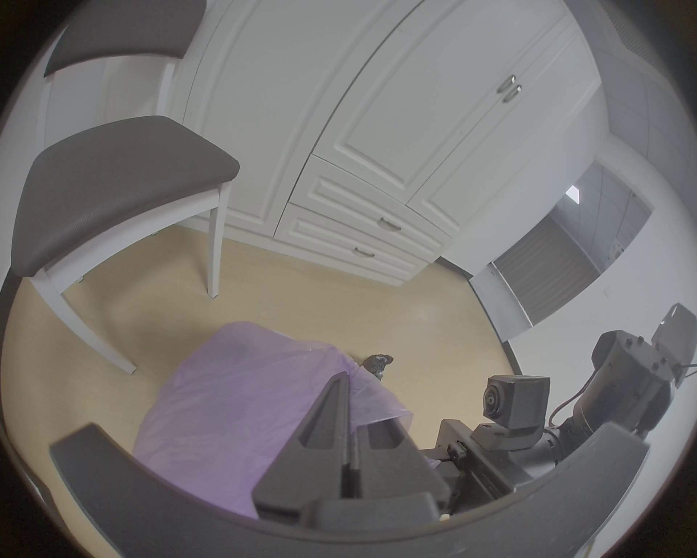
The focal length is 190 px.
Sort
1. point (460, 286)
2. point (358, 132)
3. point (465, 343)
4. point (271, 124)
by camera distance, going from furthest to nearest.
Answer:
point (460, 286)
point (465, 343)
point (358, 132)
point (271, 124)

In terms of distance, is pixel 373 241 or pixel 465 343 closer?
pixel 373 241

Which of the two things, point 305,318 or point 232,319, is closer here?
point 232,319

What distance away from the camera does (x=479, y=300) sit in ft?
6.933

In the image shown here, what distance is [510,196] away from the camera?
52.00 inches

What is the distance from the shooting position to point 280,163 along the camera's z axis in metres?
0.499

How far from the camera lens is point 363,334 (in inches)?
30.82

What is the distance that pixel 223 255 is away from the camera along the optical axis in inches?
25.16

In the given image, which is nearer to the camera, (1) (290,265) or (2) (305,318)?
(2) (305,318)

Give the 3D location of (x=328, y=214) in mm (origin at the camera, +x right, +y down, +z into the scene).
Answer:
(-73, -244, 676)

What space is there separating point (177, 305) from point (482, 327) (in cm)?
225.8

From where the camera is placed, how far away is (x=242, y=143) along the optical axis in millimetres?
424

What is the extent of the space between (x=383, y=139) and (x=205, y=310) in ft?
2.480

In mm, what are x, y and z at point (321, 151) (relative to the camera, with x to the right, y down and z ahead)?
(-80, -383, 494)

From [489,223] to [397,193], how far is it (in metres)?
1.547

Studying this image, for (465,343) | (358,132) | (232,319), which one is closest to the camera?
(358,132)

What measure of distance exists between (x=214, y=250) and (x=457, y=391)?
1.252 m

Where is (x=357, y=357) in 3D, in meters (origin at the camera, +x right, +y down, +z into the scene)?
(0.035, 0.302, 0.700)

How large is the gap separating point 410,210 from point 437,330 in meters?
0.804

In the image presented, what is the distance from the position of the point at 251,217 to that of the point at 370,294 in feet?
2.177

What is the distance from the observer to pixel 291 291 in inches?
28.34

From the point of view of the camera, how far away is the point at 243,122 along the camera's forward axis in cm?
37.8

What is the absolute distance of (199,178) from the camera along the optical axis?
0.692 feet
